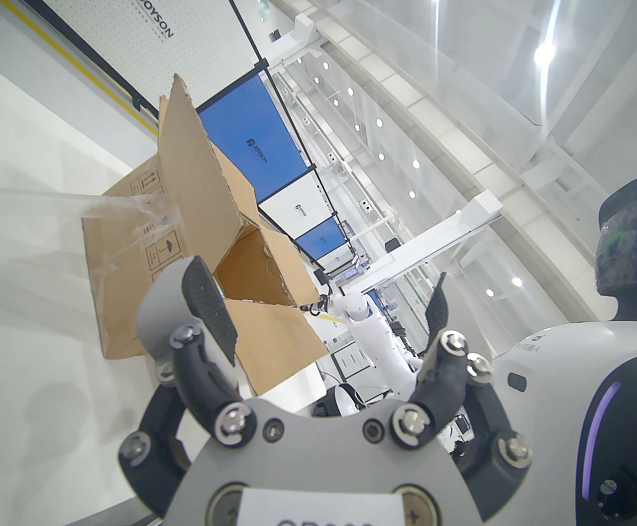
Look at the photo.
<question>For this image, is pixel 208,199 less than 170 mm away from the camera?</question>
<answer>No.</answer>
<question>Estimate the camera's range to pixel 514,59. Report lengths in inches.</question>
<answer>134.8 in.</answer>
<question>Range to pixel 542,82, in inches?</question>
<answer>128.4 in.</answer>
